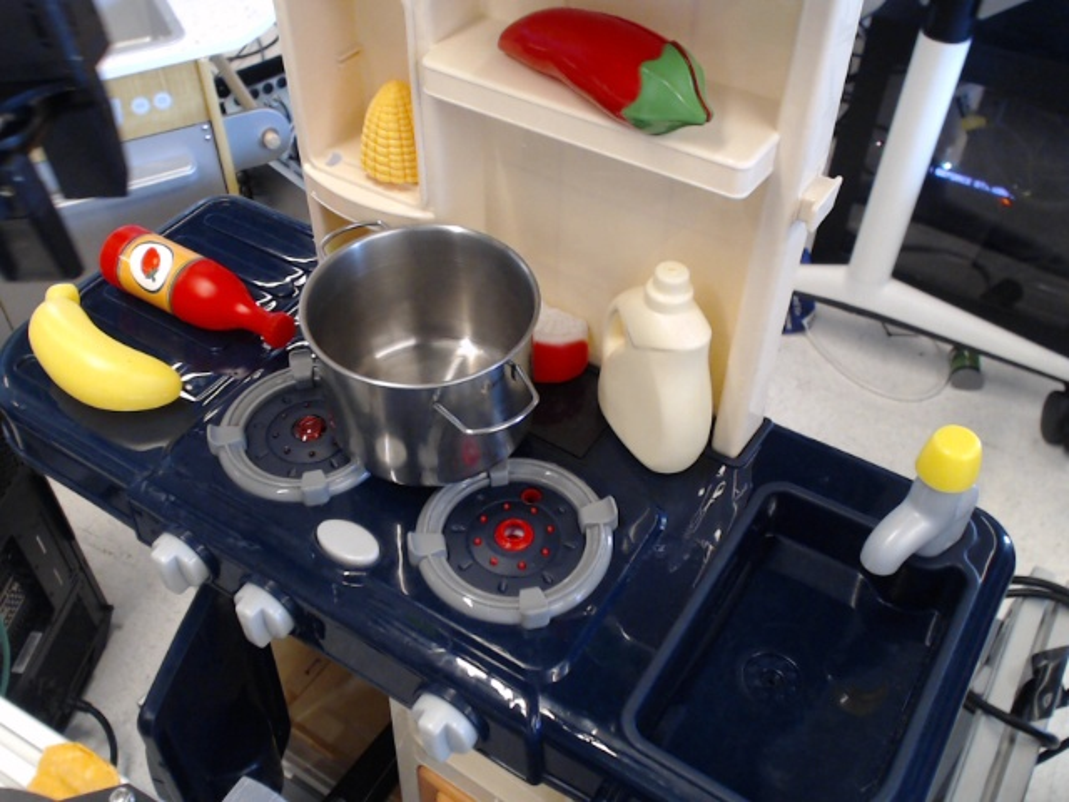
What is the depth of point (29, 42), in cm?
29.7
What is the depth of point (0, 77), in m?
0.306
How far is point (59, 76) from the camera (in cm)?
30.5
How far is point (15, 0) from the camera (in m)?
0.288
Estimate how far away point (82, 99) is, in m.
0.353
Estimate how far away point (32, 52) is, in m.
0.300
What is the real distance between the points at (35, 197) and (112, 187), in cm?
6.4
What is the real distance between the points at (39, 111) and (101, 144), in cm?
3.0
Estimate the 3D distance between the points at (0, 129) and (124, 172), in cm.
5.6
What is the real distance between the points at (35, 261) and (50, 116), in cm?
5.0
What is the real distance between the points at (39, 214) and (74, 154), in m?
0.061
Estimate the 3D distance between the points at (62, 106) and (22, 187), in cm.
5.5
